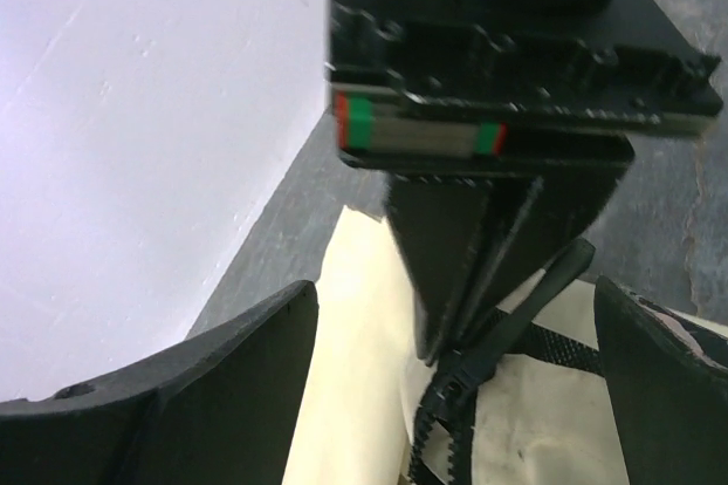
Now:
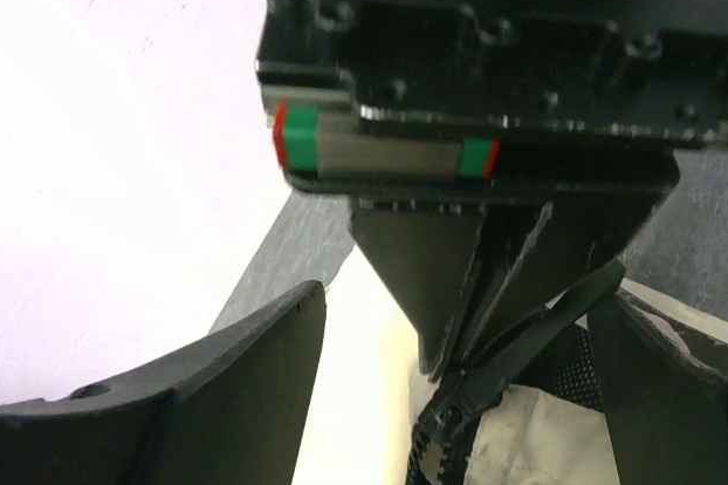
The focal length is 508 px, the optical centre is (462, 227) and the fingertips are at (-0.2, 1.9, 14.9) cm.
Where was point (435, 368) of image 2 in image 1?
[433, 350]
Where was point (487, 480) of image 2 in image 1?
[493, 446]
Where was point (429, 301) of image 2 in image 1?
[436, 275]
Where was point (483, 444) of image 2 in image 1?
[485, 413]
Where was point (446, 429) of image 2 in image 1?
[448, 403]
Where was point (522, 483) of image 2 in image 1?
[528, 446]
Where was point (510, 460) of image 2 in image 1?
[512, 425]
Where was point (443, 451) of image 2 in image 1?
[447, 429]
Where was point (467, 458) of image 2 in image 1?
[473, 427]
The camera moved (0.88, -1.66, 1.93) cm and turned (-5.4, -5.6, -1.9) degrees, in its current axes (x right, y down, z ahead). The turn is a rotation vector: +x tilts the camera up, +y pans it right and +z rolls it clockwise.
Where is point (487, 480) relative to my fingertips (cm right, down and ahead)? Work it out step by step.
Match in image 1: (493, 446)
Lens distortion: small
Corrected for the turn = (493, 446) rotated by (5.4, 5.6, 1.9) degrees = (535, 395)
Disparity in y = 395 - 480 = -85 px
Pixels from centre = 395 - 227 = 168 px
Depth = (focal length · move down - pixels from centre · move ahead) / disparity = (508 · (-1.66) - 168 · 1.93) / (-85) = (-843.28 - 324.24) / (-85) = -1167.52 / (-85) = 13.7 cm
Right of the camera = (x - centre x) · depth / focal length = (487 - 462) · 13.7 / 508 = 0.7 cm
Down from the camera = (y - centre y) · depth / focal length = (480 - 227) · 13.7 / 508 = 6.8 cm
From the fingertips = (right, down, depth) - fingertips = (0.7, 6.8, 13.7) - (-0.2, 1.9, 14.9) = (0.9, 4.9, -1.2) cm
Between the fingers? no
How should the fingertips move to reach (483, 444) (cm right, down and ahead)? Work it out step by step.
Match in image 1: (485, 413)
Lens distortion: small
Corrected for the turn = (485, 413) rotated by (5.4, 5.6, 1.9) degrees = (528, 363)
Disparity in y = 363 - 444 = -81 px
Pixels from centre = 363 - 227 = 136 px
Depth = (focal length · move down - pixels from centre · move ahead) / disparity = (508 · (-1.66) - 136 · 1.93) / (-81) = (-843.28 - 262.48) / (-81) = -1105.76 / (-81) = 13.7 cm
Right of the camera = (x - centre x) · depth / focal length = (483 - 462) · 13.7 / 508 = 0.6 cm
Down from the camera = (y - centre y) · depth / focal length = (444 - 227) · 13.7 / 508 = 5.9 cm
From the fingertips = (right, down, depth) - fingertips = (0.6, 5.9, 13.7) - (-0.2, 1.9, 14.9) = (0.8, 4.0, -1.2) cm
Between the fingers? maybe
